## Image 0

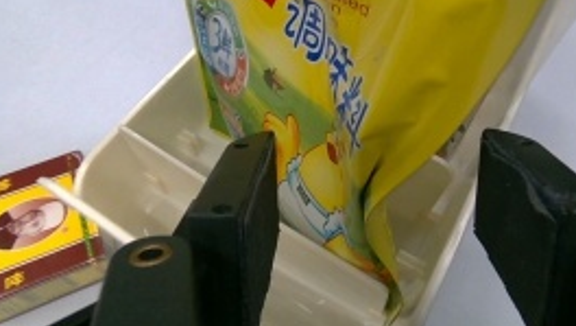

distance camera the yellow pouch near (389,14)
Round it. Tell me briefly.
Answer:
The yellow pouch near (389,14) sits about 0.10 m away.
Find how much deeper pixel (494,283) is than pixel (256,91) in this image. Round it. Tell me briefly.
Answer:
It's 0.05 m deeper.
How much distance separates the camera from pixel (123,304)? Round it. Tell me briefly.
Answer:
Looks like 0.06 m.
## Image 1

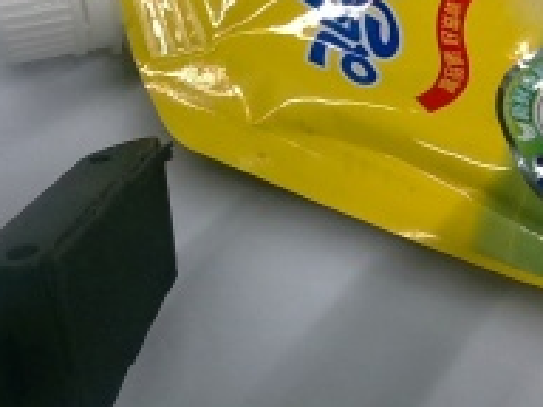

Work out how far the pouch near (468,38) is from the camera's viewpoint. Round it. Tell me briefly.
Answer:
0.13 m or so.
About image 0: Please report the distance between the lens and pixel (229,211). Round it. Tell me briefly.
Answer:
Estimated at 0.08 m.
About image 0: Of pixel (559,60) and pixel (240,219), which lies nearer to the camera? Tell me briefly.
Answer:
Pixel (240,219) is the nearer one.
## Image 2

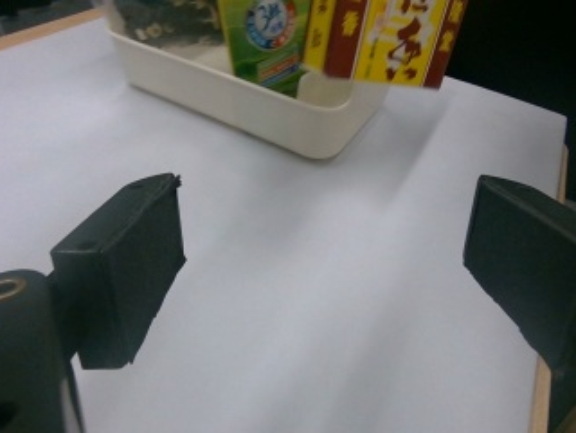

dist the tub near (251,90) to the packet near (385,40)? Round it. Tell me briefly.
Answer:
Around 0.14 m, point to point.
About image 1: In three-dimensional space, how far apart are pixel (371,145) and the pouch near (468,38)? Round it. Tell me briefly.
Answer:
The distance is about 0.04 m.
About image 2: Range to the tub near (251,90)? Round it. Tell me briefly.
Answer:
About 0.28 m.
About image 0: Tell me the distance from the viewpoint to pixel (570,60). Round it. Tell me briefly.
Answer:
I'd estimate 0.29 m.
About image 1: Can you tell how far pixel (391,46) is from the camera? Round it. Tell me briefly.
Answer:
Pixel (391,46) sits about 0.12 m away.
